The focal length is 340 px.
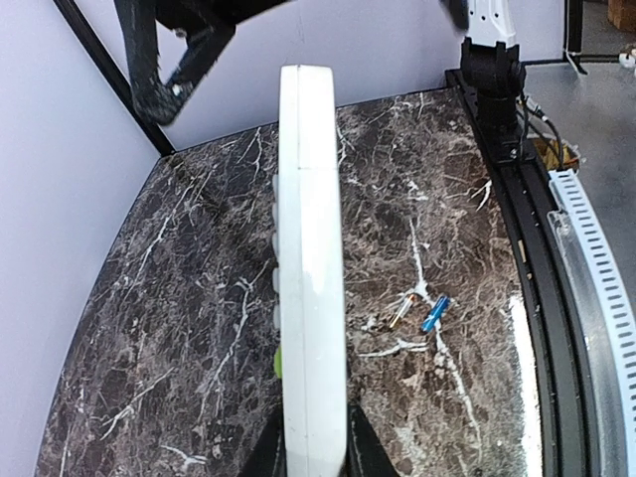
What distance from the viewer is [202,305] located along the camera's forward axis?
453 millimetres

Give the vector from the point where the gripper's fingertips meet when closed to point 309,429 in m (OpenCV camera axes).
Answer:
(-0.003, -0.013, -0.026)

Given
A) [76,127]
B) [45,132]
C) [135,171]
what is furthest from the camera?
[135,171]

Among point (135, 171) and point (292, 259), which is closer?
point (292, 259)

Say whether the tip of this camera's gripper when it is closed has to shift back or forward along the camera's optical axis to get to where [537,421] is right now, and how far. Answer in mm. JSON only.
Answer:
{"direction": "forward", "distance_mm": 138}

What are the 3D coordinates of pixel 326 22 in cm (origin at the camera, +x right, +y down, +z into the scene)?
(3.3, -42.8, 57.8)

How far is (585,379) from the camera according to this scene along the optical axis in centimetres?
23.0

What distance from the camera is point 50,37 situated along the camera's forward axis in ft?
1.637

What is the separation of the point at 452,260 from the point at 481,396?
0.512ft

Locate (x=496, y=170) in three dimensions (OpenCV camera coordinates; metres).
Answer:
(0.260, -0.096, 0.420)

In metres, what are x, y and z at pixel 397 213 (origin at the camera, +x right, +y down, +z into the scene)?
(0.114, -0.035, 0.435)

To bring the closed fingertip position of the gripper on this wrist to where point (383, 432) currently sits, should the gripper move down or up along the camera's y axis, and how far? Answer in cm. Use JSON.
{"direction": "down", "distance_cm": 12.8}

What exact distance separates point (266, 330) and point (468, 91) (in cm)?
53.4

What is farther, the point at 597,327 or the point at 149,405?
the point at 149,405

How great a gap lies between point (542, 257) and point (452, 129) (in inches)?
10.44

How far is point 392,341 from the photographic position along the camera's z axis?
33.5 centimetres

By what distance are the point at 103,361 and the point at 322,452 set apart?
52.9 cm

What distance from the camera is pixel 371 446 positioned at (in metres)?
0.069

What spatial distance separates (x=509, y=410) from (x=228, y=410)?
0.294m

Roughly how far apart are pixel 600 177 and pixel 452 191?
224mm

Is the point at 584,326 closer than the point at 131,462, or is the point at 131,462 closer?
the point at 584,326

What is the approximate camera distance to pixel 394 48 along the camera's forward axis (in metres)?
0.602

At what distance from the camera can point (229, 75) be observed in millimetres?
694

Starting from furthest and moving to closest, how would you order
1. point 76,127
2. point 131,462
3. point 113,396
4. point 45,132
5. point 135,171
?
point 135,171 → point 76,127 → point 45,132 → point 113,396 → point 131,462

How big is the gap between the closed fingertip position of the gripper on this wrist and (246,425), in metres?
0.286

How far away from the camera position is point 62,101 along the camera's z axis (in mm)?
552

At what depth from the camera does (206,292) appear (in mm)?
466
